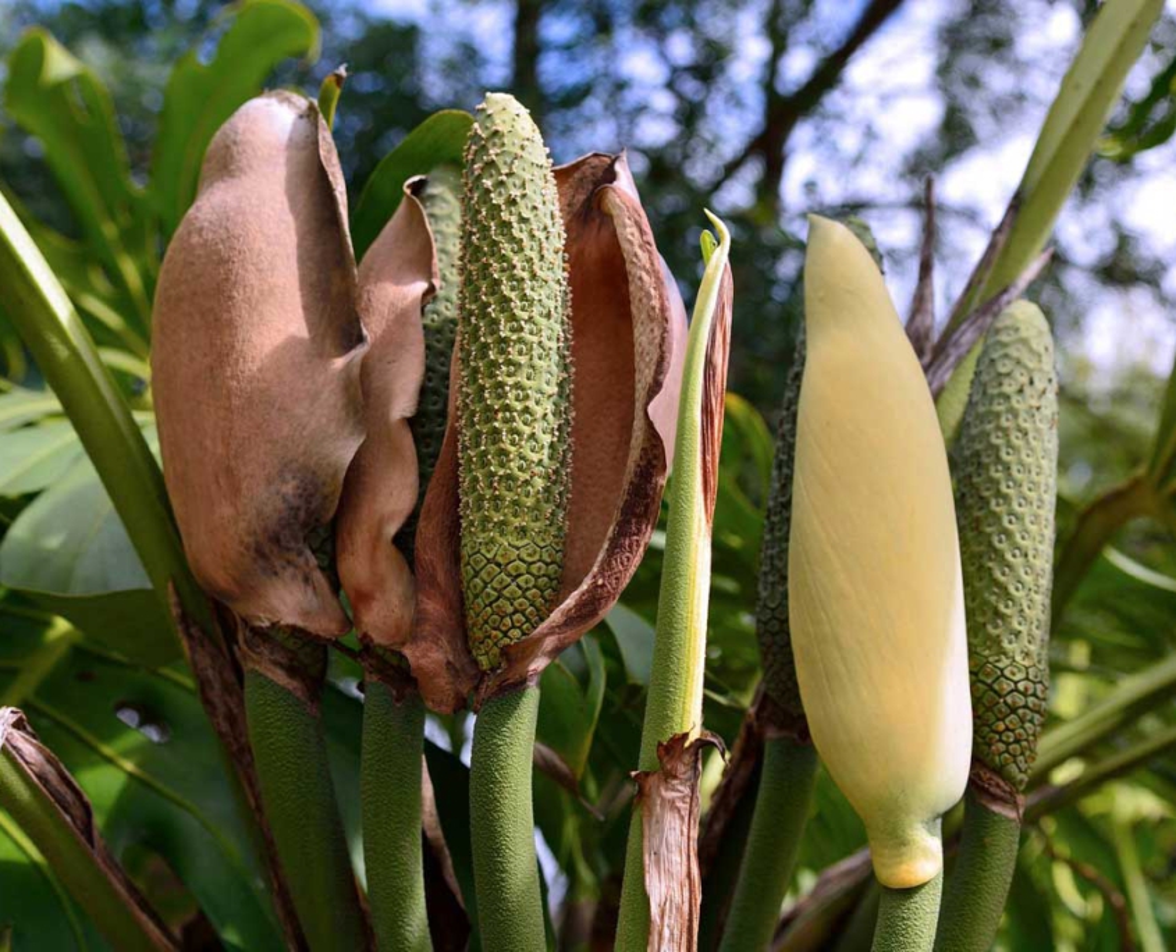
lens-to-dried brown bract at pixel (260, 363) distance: 68.3 cm
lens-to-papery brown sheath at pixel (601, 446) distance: 71.3 cm
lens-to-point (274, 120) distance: 73.6 cm
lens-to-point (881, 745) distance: 63.8 cm
